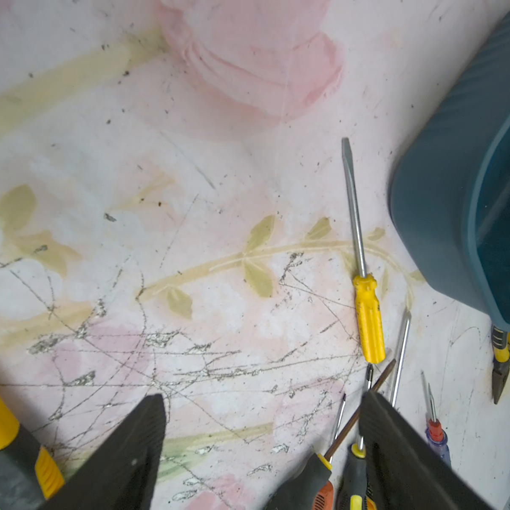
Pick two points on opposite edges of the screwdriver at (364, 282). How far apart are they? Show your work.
Physical size ≈ 16.0 cm
Opposite edges: (345, 137), (375, 363)
Size in the image = sqrt((375 - 345)^2 + (363 - 137)^2) = 228 px
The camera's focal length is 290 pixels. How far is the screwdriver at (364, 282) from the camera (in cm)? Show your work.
Depth = focal length * physical size / size in the image = 290 * 16.0 / 228 = 20.4 cm
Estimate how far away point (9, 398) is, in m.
0.129
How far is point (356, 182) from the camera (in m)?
0.201
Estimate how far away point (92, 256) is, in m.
0.133
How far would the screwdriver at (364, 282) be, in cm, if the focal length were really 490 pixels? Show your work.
Depth = focal length * physical size / size in the image = 490 * 16.0 / 228 = 34.4 cm
